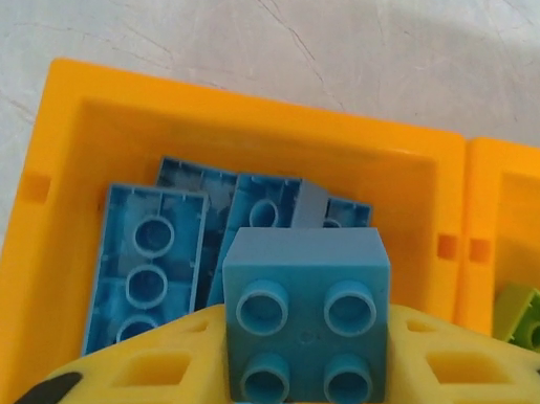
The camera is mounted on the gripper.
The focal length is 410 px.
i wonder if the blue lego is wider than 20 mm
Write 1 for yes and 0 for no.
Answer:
1
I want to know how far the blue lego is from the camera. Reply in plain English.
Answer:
I'd say 77 mm.
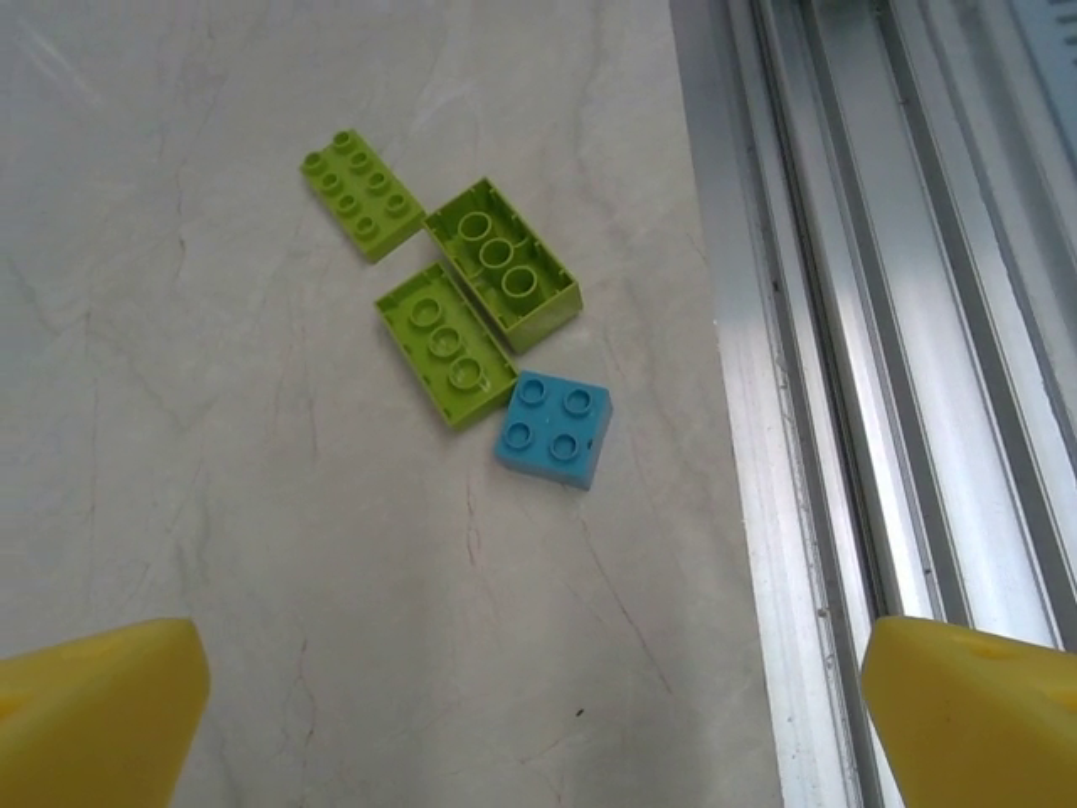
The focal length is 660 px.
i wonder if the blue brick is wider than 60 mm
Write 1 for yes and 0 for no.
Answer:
0
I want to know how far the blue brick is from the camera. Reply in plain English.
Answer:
I'd say 220 mm.
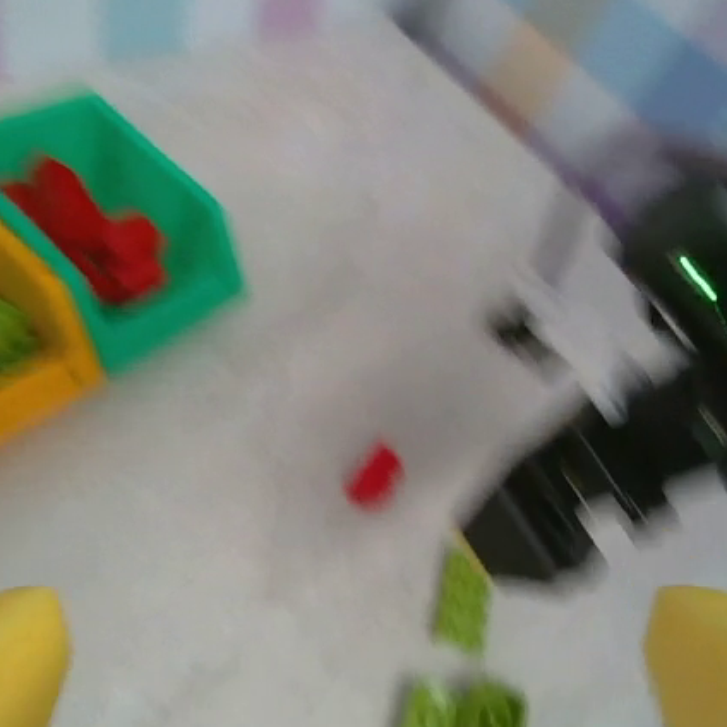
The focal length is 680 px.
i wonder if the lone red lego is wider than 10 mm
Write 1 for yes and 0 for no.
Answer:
1
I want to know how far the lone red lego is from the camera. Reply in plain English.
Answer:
I'd say 430 mm.
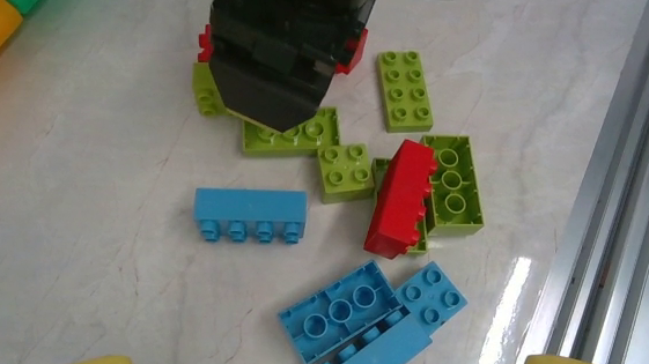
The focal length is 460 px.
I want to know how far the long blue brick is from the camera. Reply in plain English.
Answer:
I'd say 256 mm.
